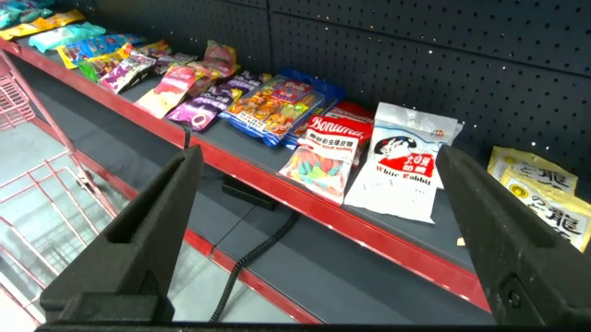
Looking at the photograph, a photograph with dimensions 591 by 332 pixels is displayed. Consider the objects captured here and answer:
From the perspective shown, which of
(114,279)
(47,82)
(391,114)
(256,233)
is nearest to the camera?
(114,279)

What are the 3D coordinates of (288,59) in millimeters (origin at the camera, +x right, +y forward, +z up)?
(-21, 759, 274)

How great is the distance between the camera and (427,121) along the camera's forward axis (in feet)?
1.845

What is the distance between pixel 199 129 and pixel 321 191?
0.304m

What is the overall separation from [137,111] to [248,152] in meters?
0.338

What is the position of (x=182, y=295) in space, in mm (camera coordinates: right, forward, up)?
(-348, 922, -385)

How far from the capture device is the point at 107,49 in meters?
0.923

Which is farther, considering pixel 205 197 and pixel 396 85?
pixel 205 197

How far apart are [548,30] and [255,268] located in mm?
809

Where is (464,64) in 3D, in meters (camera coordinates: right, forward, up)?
(0.301, 0.548, 0.190)

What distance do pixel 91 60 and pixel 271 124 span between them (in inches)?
24.77

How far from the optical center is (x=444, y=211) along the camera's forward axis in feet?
1.616

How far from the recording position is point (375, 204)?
0.498m

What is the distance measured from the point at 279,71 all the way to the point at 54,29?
3.016 feet

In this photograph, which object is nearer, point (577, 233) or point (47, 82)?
point (577, 233)

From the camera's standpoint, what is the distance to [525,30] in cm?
47.5

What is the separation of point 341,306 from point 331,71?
59.2 centimetres

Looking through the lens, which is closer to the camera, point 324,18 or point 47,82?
point 324,18

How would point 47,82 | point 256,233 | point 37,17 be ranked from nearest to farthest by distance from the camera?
1. point 256,233
2. point 37,17
3. point 47,82

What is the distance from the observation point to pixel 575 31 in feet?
1.467

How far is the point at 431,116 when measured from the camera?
560 millimetres

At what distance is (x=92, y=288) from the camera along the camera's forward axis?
0.067m

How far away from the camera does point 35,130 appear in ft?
4.596
